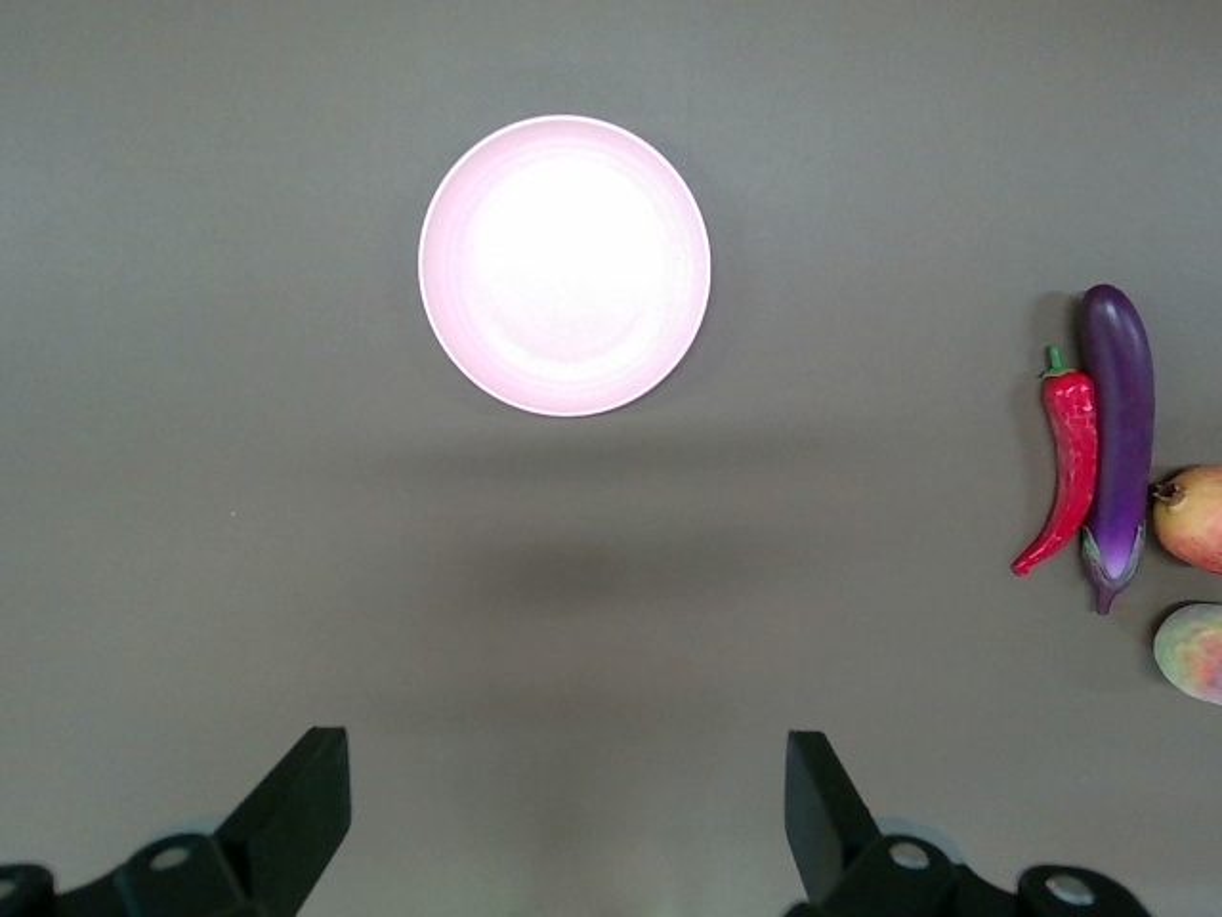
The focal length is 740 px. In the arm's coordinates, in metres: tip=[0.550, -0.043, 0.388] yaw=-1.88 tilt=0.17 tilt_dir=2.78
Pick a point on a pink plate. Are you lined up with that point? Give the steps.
Pink plate: pixel (562, 239)
Spot straight below the gripper: (607, 414)
Error right in the image: about -0.029 m
Error up in the image: about 0.123 m
Image right, in the arm's axes = (cos(yaw), sin(yaw)) = (cos(-1.88), sin(-1.88)) = (-0.304, -0.953)
Image up, in the arm's axes = (-sin(yaw), cos(yaw)) = (0.953, -0.304)
Move = error right * image right + error up * image up = -0.029 * (-0.304, -0.953) + 0.123 * (0.953, -0.304) = (0.126, -0.010) m
New position = tip + move = (0.550, -0.043) + (0.126, -0.010) = (0.676, -0.053) m
Distance to move = sqrt(0.126^2 + (-0.010)^2) = 0.126 m
Lined up (within 0.02 m)? 0.126 >= 0.02, so no
